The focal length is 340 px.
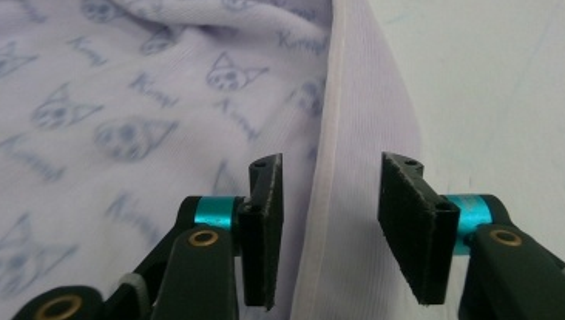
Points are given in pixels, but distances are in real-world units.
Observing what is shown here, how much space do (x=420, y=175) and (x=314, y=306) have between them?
0.046 meters

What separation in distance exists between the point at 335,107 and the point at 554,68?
129 mm

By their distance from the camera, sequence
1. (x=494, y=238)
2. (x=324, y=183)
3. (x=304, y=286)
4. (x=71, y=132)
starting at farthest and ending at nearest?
(x=71, y=132) → (x=324, y=183) → (x=304, y=286) → (x=494, y=238)

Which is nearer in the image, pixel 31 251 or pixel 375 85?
pixel 31 251

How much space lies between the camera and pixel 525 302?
0.050 m

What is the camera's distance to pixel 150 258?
70 mm

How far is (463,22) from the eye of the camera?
19.1 cm

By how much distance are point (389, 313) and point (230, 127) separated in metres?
0.090

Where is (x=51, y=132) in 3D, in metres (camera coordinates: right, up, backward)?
(-0.095, 0.011, -0.141)

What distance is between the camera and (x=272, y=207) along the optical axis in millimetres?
79

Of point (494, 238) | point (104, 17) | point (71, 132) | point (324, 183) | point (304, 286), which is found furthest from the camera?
point (104, 17)

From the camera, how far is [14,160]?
0.451 ft

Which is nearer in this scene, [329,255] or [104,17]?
[329,255]

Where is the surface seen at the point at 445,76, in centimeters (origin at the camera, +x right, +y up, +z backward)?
(8.3, 4.2, -16.7)

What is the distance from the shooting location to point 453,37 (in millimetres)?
184

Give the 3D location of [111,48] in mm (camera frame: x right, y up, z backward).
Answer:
(-89, 58, -180)

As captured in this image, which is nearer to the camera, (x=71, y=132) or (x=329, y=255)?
(x=329, y=255)

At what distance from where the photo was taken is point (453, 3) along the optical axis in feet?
0.661

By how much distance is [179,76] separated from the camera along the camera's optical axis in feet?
0.547

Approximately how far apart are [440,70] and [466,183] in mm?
67

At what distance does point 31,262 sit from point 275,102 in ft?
0.362

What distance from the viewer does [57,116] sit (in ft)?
0.487

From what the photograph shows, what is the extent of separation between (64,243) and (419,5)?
216mm
